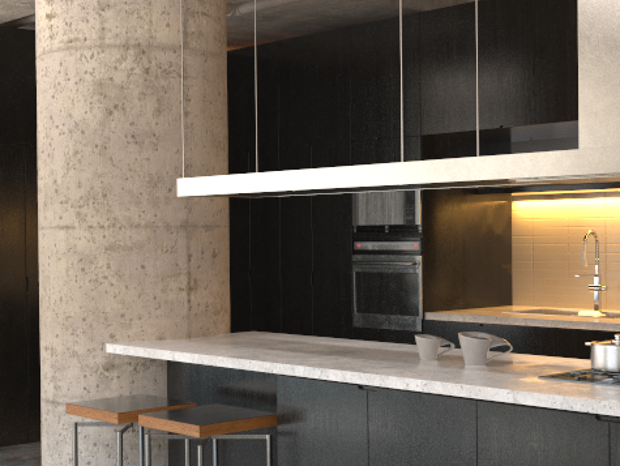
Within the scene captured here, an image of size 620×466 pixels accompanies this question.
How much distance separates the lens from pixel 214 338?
6156 millimetres

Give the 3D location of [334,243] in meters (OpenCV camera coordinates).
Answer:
(0.18, 0.08, 8.64)

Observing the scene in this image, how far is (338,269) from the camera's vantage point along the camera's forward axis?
28.2 ft

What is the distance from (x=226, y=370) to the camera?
226 inches

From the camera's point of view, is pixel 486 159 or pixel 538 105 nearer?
pixel 486 159

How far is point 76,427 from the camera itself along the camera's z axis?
218 inches

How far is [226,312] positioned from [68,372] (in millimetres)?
940

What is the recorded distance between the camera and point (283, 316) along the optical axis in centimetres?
906

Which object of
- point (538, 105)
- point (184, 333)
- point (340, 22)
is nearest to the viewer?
point (184, 333)

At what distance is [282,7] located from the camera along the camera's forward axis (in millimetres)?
8472

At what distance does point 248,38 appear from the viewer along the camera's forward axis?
32.1ft

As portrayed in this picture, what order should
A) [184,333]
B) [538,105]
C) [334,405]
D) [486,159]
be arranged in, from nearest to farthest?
[486,159] < [334,405] < [184,333] < [538,105]

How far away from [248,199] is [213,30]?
3107 millimetres

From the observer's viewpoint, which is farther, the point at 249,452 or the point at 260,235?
the point at 260,235

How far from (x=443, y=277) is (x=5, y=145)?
326 centimetres

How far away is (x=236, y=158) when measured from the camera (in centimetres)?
946

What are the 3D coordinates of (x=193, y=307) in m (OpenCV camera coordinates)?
(-0.63, 0.40, 6.21)

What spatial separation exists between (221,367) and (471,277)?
3.07 m

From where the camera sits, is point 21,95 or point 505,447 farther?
point 21,95

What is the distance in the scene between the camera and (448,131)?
7.83 m

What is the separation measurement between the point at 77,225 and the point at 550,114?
302 cm

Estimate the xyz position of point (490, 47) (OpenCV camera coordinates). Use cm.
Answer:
(117, -120, 757)

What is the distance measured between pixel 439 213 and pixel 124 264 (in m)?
2.82
